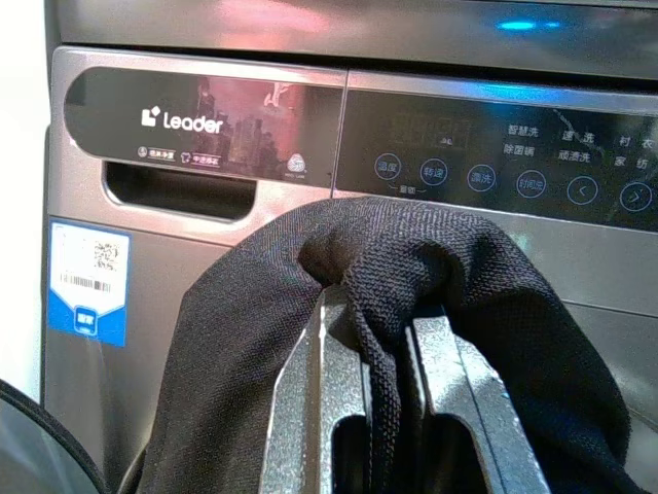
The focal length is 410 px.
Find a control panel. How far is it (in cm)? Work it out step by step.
Pixel: (494, 154)
Endpoints: (496, 208), (508, 103)
Size in the image = √((508 − 496)² + (208 − 103)²) = 106 px
Physical size ≈ 5.3 cm
Distance from the camera = focal length × physical size / size in the image = 410 × 5.3 / 106 = 20.5 cm
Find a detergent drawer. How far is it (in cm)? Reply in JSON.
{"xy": [180, 189], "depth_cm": 26.0}
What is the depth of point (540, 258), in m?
0.21
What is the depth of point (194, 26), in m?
0.23
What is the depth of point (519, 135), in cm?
20.2
